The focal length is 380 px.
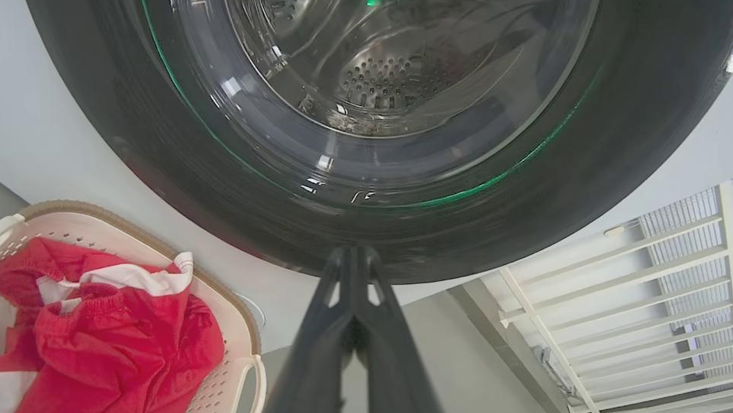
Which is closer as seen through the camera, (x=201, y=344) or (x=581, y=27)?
(x=581, y=27)

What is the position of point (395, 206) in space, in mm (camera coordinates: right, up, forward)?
(28, -1, 357)

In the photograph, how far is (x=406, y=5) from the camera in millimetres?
307

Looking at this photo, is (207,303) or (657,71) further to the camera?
(207,303)

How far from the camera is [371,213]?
360 millimetres

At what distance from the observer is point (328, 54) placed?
1.110ft

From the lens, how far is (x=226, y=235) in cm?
36.8

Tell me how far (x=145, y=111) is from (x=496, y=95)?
29.2cm

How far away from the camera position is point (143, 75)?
27.6cm

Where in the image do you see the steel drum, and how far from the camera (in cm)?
[391,75], 34.2 cm

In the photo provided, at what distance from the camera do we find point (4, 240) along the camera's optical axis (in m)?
0.306

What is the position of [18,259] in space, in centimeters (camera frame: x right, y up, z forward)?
(-34.2, -5.2, 34.6)

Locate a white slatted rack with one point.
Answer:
(665, 297)

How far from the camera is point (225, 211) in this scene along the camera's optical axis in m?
0.348

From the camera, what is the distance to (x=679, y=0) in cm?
22.7

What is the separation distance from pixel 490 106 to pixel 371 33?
123 mm

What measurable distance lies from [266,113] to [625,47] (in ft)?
0.944

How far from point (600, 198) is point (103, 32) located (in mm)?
402
